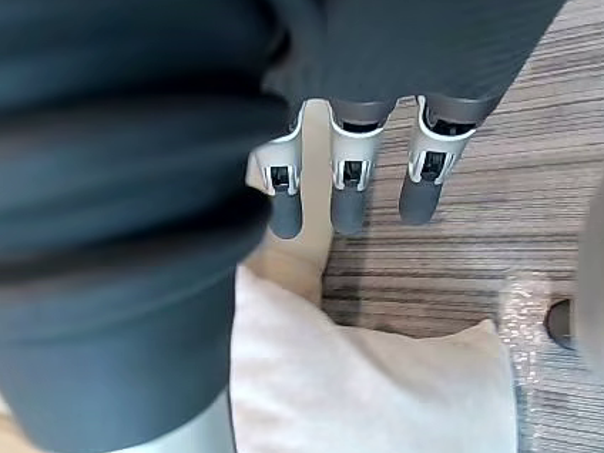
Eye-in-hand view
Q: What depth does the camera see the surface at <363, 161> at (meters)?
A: 0.154 m
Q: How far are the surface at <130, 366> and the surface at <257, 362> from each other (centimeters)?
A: 27.6 cm
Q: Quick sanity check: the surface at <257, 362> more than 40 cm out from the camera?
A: no
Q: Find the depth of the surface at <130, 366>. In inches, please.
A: 2.4 in
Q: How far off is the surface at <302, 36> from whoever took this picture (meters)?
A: 0.066 m
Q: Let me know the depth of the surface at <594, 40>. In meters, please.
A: 0.570 m
